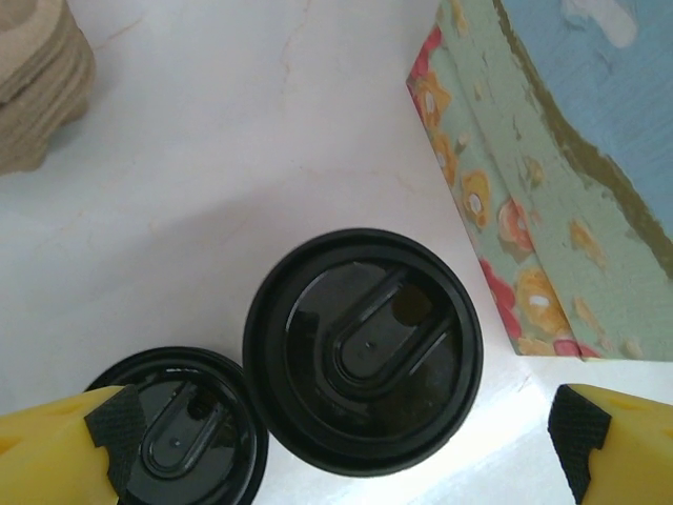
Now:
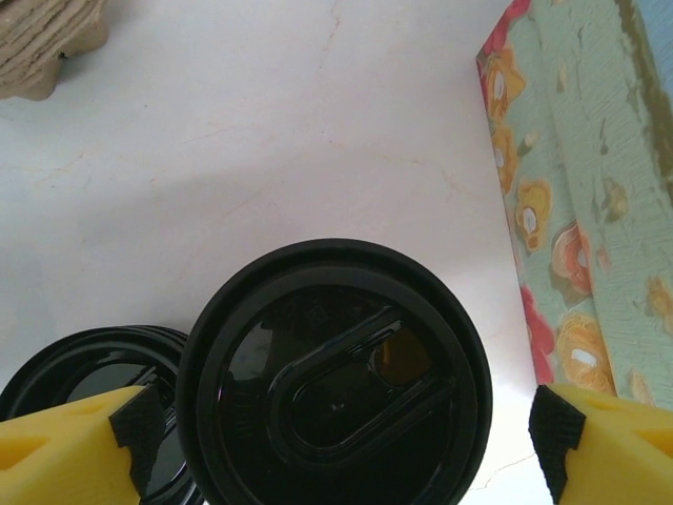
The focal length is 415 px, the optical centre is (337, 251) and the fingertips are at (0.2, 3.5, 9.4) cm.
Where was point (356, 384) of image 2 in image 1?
[385, 329]
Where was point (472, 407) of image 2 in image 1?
[468, 332]
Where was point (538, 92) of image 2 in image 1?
[462, 102]
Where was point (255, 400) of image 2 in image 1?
[311, 356]
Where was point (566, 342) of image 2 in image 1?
[523, 293]
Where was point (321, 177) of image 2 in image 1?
[298, 197]
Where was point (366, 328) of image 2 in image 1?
[380, 288]
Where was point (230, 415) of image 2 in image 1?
[297, 368]
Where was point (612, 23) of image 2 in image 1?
[504, 48]
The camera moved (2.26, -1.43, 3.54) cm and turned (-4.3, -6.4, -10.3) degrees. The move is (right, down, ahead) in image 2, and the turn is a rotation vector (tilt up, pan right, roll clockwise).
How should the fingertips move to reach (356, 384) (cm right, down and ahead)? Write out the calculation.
In image 1: (385, 329)
Lens distortion: small
With the camera's turn undone = (385, 329) rotated by (4.3, 6.4, 10.3) degrees = (420, 310)
Parallax in y = 310 − 384 = -74 px
Pixels from centre = 310 − 251 = 59 px
Depth = (focal length × move down − pixels from centre × move ahead) / parallax = (415 × (-1.43) − 59 × 3.54) / (-74) = (-593.45 − 208.86) / (-74) = -802.31 / (-74) = 10.8 cm
Right of the camera = (x − centre x) × depth / focal length = (356 − 337) × 10.8 / 415 = 0.5 cm
Down from the camera = (y − centre y) × depth / focal length = (384 − 251) × 10.8 / 415 = 3.5 cm
Offset = (right, down, depth) − fingertips = (0.5, 3.5, 10.8) − (0.2, 3.5, 9.4) = (0.3, 0.0, 1.4) cm
If I closed now, would that point be between the fingertips? maybe
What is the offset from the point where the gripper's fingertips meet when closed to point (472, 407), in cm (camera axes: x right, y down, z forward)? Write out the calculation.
In image 1: (468, 332)
Lens distortion: small
With the camera's turn undone = (468, 332) rotated by (4.3, 6.4, 10.3) degrees = (504, 330)
Parallax in y = 330 − 407 = -77 px
Pixels from centre = 330 − 251 = 79 px
Depth = (focal length × move down − pixels from centre × move ahead) / parallax = (415 × (-1.43) − 79 × 3.54) / (-77) = (-593.45 − 279.66) / (-77) = -873.11 / (-77) = 11.3 cm
Right of the camera = (x − centre x) × depth / focal length = (472 − 337) × 11.3 / 415 = 3.7 cm
Down from the camera = (y − centre y) × depth / focal length = (407 − 251) × 11.3 / 415 = 4.2 cm
Offset = (right, down, depth) − fingertips = (3.7, 4.2, 11.3) − (0.2, 3.5, 9.4) = (3.5, 0.7, 1.9) cm
If I closed now, would that point be between the fingertips? maybe
